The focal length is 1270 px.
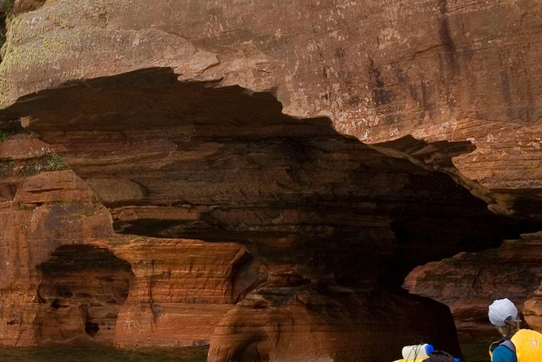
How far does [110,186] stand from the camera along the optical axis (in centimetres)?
1834

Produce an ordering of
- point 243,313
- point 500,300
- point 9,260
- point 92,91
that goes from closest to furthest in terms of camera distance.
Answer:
1. point 500,300
2. point 92,91
3. point 243,313
4. point 9,260

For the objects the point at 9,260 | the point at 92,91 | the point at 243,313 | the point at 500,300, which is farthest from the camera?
the point at 9,260

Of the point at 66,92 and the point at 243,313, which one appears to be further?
the point at 243,313

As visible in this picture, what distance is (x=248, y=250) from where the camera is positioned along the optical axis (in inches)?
838

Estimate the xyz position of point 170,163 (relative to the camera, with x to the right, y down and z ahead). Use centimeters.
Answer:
(-140, -25, 1763)

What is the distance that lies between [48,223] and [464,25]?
14.8 m

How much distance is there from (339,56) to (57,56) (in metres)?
4.01

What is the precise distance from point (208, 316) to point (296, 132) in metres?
8.80

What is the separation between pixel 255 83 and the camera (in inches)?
566

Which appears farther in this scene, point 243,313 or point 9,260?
point 9,260

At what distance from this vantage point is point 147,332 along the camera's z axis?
2506cm

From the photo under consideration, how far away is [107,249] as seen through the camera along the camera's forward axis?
83.4 feet

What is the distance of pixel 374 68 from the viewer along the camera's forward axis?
44.9ft

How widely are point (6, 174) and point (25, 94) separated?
453 inches

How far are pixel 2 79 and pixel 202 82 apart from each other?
3.39 meters

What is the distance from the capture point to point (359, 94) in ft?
45.4

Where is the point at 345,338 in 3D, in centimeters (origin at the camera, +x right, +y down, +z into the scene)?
(110, 234, 1911)

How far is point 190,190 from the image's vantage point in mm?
18055

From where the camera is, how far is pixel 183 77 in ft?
48.6

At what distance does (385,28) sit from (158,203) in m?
5.92

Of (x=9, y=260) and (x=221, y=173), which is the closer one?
(x=221, y=173)

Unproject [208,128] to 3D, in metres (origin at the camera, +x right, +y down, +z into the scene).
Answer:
(-0.83, -0.70, 16.91)
